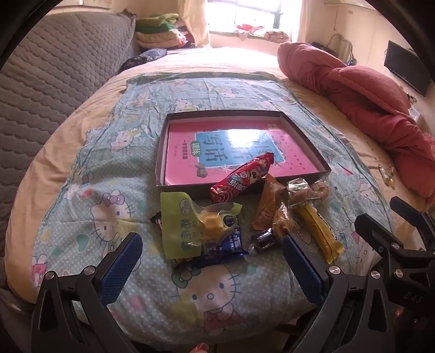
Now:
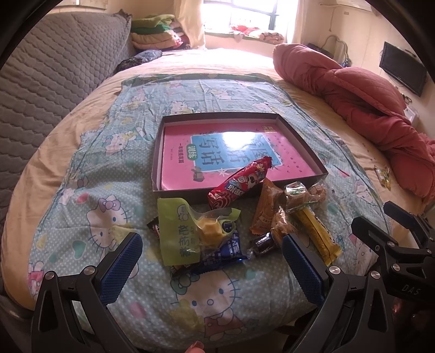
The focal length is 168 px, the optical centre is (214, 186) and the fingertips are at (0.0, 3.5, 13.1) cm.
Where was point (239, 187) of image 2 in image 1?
[241, 182]
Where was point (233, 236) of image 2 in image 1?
[235, 230]
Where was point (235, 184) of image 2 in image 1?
[237, 179]
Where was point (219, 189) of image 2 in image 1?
[221, 184]
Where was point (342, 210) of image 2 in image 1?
[345, 208]
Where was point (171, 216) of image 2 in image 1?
[174, 211]
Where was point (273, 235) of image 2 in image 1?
[274, 230]
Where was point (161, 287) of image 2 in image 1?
[162, 281]
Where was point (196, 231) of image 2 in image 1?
[198, 225]
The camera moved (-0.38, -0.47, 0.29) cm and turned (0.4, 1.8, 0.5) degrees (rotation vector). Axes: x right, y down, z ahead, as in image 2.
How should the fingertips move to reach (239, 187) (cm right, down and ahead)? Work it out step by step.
Match in image 1: (241, 182)
Lens distortion: small
With the camera's turn undone = (241, 182) rotated by (-0.4, -1.8, -0.5) degrees = (236, 183)
Parallax in y = 183 - 187 = -4 px, too small to triangulate
Estimated depth ~ 20.3 cm
Right of the camera = (x - centre x) * depth / focal length = (239 - 214) * 20.3 / 168 = 3.0 cm
Down from the camera = (y - centre y) * depth / focal length = (187 - 186) * 20.3 / 168 = 0.1 cm
From the fingertips = (right, down, depth) - fingertips = (3.0, 0.1, 20.3) - (0.0, 3.5, 13.1) = (3.0, -3.4, 7.2) cm
Between the fingers? no
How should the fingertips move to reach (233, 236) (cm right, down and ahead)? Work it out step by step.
Match in image 1: (235, 230)
Lens distortion: small
With the camera's turn undone = (235, 230) rotated by (-0.4, -1.8, -0.5) degrees = (230, 231)
Parallax in y = 231 - 236 = -5 px, too small to triangulate
Estimated depth ~ 19.7 cm
Right of the camera ~ 2.4 cm
Down from the camera ~ 6.1 cm
From the fingertips = (right, down, depth) - fingertips = (2.4, 6.1, 19.7) - (0.0, 3.5, 13.1) = (2.4, 2.6, 6.6) cm
Between the fingers? no
